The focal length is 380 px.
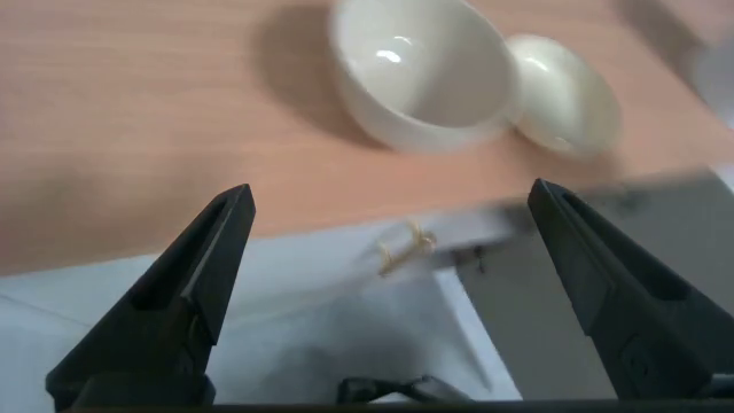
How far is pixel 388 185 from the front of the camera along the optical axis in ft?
0.919

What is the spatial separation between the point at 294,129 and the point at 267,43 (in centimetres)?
7.9

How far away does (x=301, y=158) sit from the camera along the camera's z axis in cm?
26.5

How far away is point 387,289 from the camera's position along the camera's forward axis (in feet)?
3.586

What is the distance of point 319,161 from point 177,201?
0.096 meters

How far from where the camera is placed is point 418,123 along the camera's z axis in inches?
9.01

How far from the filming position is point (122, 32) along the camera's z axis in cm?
25.2

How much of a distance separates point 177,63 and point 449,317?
1.026 metres

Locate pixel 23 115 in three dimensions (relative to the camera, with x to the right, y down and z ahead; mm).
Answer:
(-197, -55, 214)

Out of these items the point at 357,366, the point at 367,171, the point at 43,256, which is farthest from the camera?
the point at 357,366

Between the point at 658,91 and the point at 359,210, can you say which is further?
the point at 658,91

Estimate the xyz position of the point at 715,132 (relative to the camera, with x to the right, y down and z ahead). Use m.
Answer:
(0.427, -0.097, 0.455)

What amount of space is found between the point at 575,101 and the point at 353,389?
2.527 feet

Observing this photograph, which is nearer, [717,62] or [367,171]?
[367,171]

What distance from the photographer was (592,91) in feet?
1.319

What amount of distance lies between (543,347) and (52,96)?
0.950 m

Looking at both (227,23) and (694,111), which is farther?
(694,111)

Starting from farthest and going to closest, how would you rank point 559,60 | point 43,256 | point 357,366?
point 357,366
point 559,60
point 43,256

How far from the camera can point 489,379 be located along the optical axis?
107.5 centimetres

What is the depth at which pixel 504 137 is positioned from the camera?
33.6 cm

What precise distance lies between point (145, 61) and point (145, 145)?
65 millimetres

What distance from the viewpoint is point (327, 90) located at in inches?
11.70

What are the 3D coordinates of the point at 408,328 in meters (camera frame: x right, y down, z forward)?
(0.122, 0.333, 1.067)
